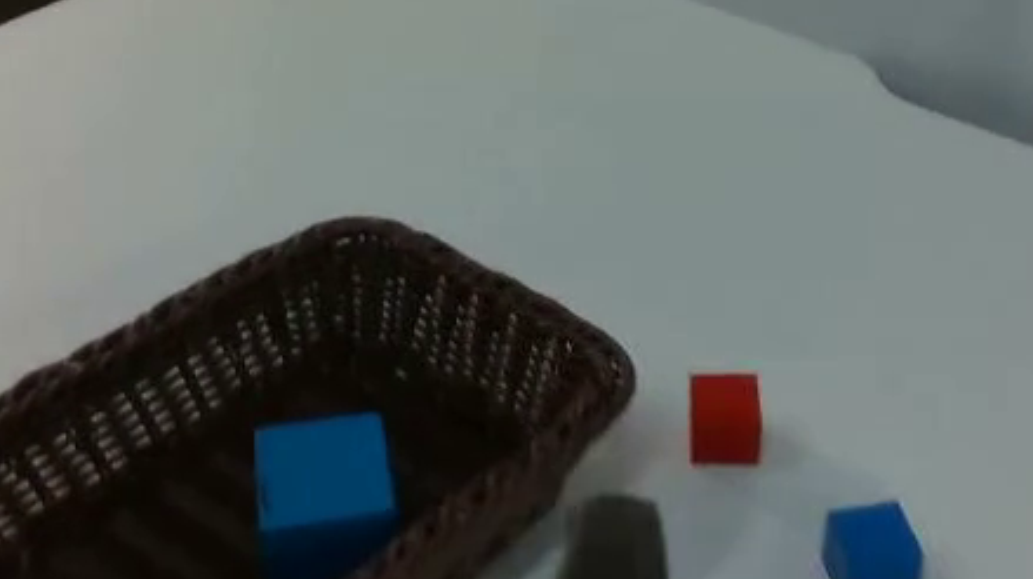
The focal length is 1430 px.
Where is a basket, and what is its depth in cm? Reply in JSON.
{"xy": [48, 566], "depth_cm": 57.1}
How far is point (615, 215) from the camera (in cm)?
76.8
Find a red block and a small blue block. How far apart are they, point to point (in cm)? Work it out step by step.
Red block: at (721, 401), depth: about 60.6 cm
Small blue block: at (874, 556), depth: about 53.5 cm
Gap in the image plane: about 6.7 cm
Depth gap = 60.6 - 53.5 = 7.1 cm
Straight-line distance = sqrt(gap in the image plane^2 + depth gap^2) = sqrt(6.7^2 + 7.1^2) = 9.8 cm
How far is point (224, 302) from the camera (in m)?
0.620
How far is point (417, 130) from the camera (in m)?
0.846
